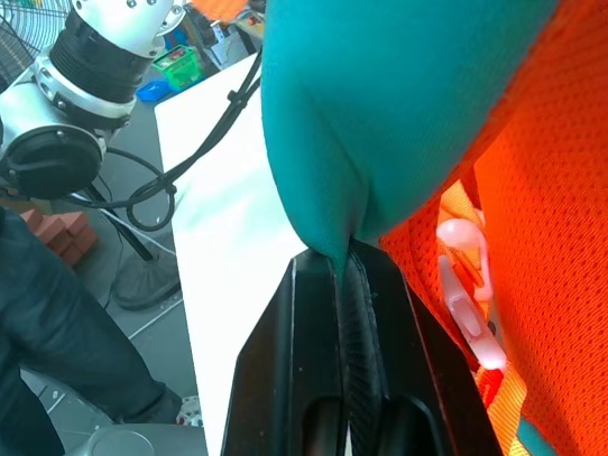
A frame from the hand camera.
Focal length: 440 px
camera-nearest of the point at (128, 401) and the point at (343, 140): point at (343, 140)
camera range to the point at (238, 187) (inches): 15.9
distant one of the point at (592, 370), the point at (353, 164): point at (592, 370)
